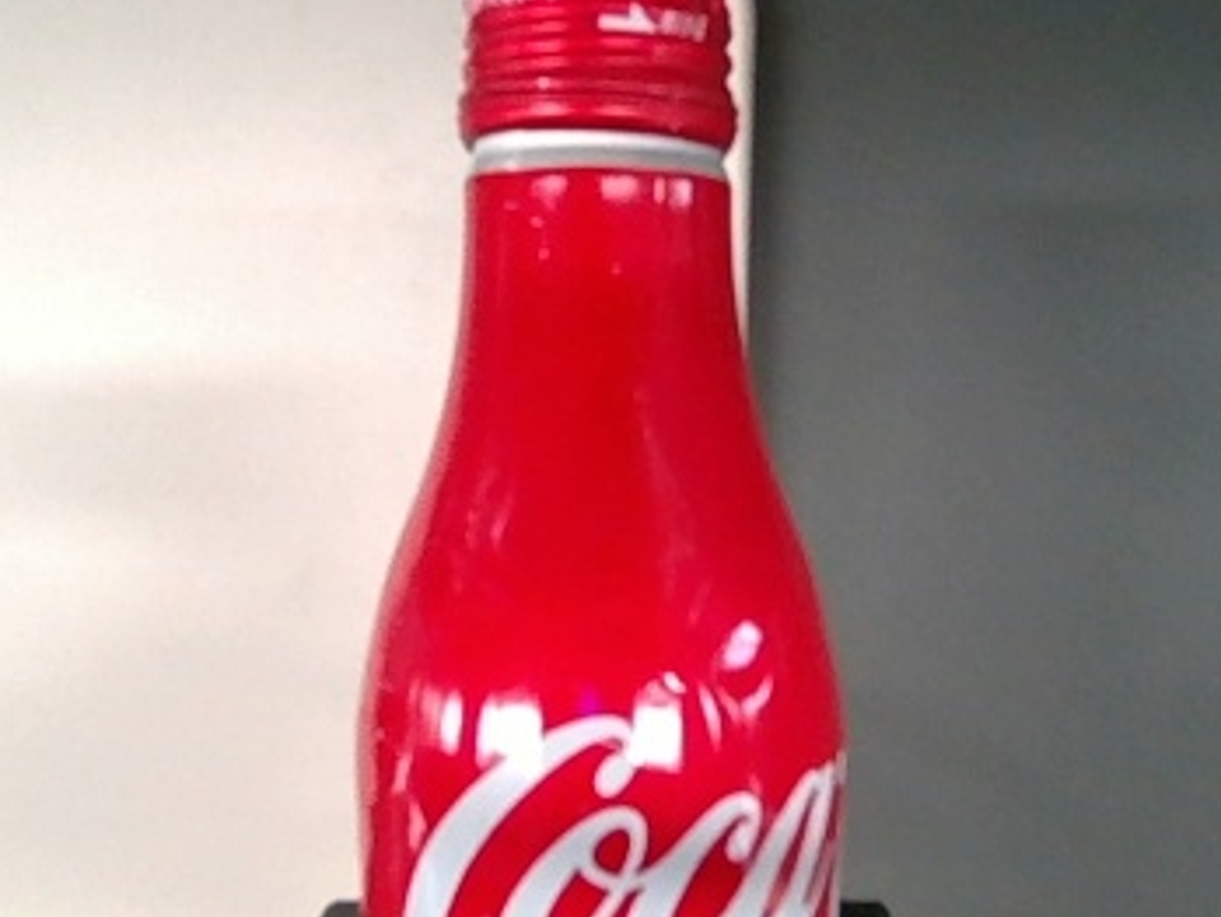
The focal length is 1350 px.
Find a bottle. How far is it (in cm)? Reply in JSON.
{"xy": [600, 694], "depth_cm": 11.7}
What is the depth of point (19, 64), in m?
0.30
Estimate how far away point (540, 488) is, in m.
0.12
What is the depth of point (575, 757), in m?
0.12
